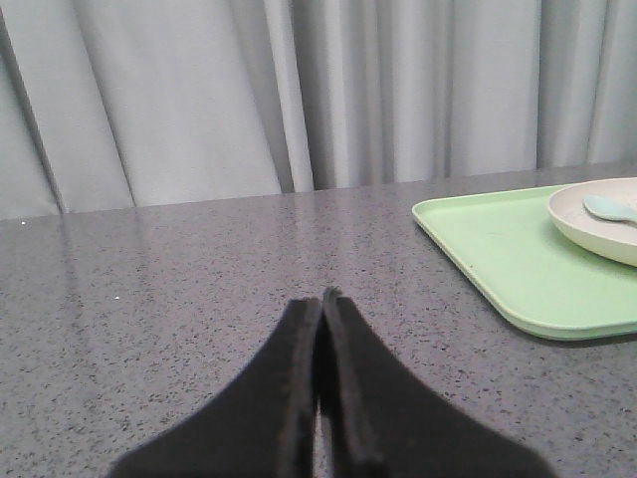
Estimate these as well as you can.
1. How far into the scene is the tray located at [497, 249], counting from the camera? Report lengths in cm.
Depth: 41.5 centimetres.
2. Estimate how far from the lens the point at [67, 201] is. Report lengths in cm.
I'd say 63.7 centimetres.
3. How far into the scene is the point at [142, 139], counting from the camera? Report lengths in cm.
Around 62.9 centimetres.
4. Determine whether the point at [361, 336] or the point at [403, 195] is closer to the camera.
The point at [361, 336] is closer to the camera.
5. How far away from the viewer does the point at [2, 153] sit? Report lengths in cm.
About 61.0 centimetres from the camera.
6. How far does the point at [329, 18] sit from the tray located at [497, 249]? Report lengths in cm.
They're about 34.7 centimetres apart.
7. Find the depth of the point at [619, 304]. Report lengths in cm.
Maybe 31.6 centimetres.
